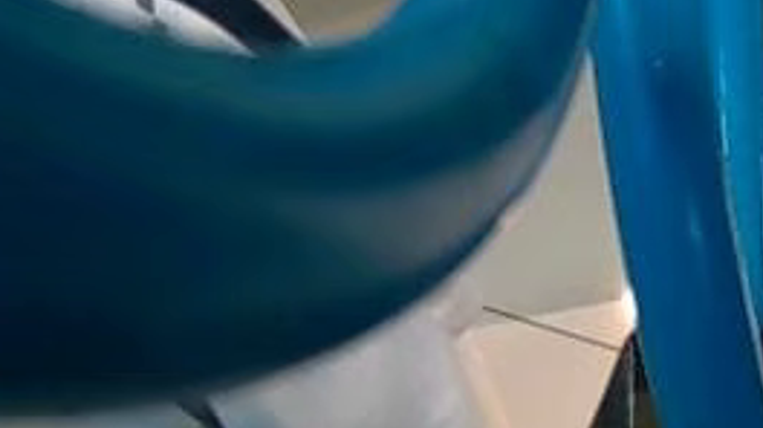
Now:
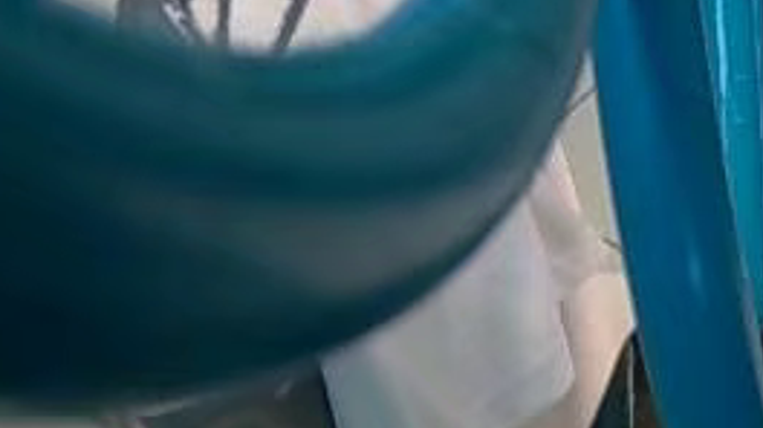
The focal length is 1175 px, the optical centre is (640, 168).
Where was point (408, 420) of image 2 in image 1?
out of view
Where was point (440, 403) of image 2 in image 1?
out of view
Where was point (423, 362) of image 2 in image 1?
out of view
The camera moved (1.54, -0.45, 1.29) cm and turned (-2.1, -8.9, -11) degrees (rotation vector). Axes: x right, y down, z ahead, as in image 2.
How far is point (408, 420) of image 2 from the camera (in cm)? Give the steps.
In image 1: out of view, so can't triangulate
Depth by eye: about 31.6 cm
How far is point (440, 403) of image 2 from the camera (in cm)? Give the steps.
In image 1: out of view, so can't triangulate
Depth by eye: about 32.4 cm
